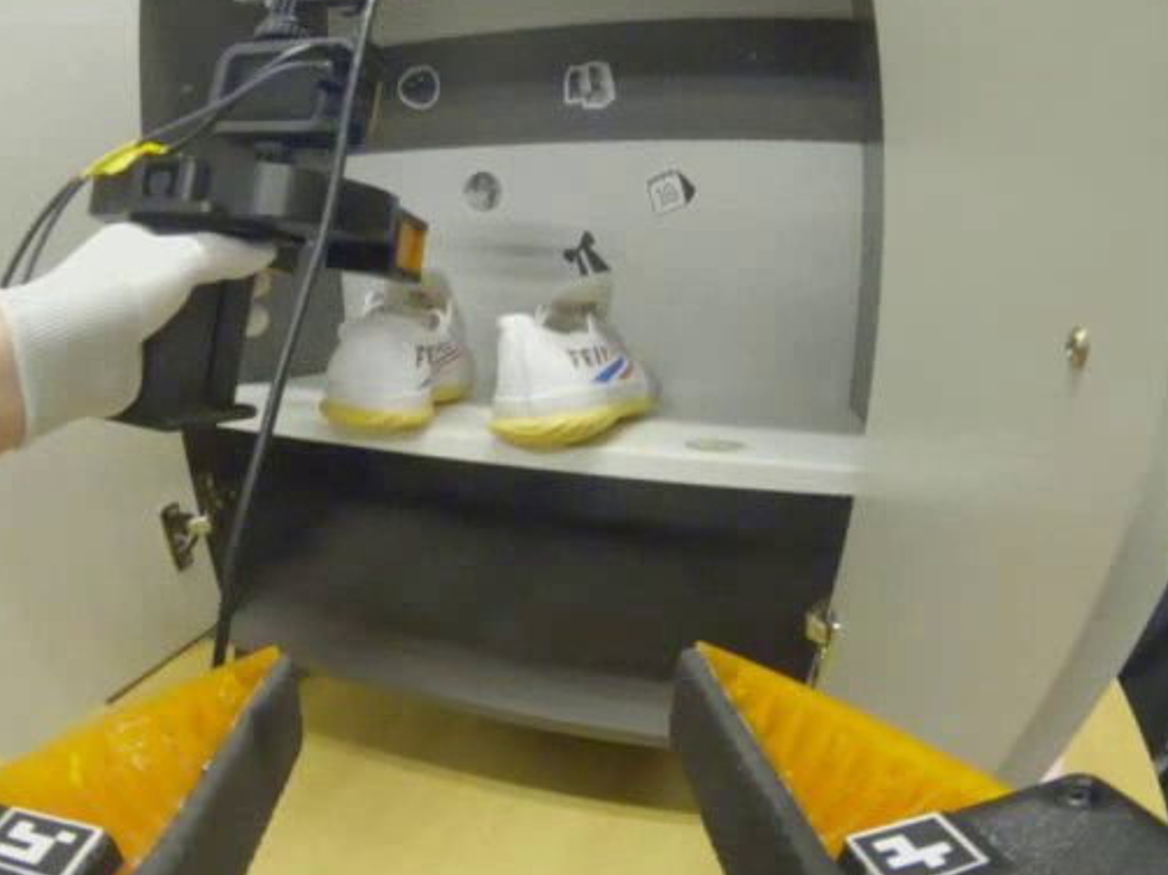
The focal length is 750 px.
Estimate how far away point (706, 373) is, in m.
0.609
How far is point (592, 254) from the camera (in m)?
0.605
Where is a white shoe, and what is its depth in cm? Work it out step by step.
Location: (399, 375)
Opposite edges: (328, 368), (463, 342)
Span in the image = √((463 - 328)² + (368 - 342)²) = 137 px
True span ≈ 7.9 cm
Distance from the camera = focal length · true span / span in the image = 750 · 7.9 / 137 = 43.2 cm
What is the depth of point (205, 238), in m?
0.270
